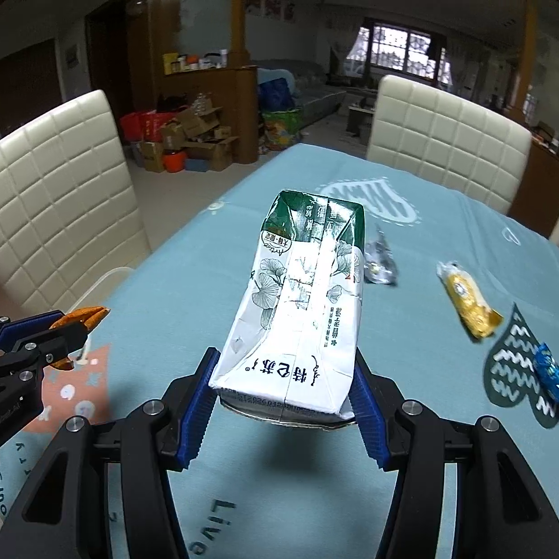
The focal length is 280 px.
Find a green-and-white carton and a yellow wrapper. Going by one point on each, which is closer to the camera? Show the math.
Green-and-white carton: pixel (286, 366), depth: about 10.0 cm
Yellow wrapper: pixel (480, 319), depth: about 23.7 cm
Depths: 10.0 < 23.7
Closer to the camera: green-and-white carton
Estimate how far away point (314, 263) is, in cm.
12.2
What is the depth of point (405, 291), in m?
0.285
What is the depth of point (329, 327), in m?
0.108
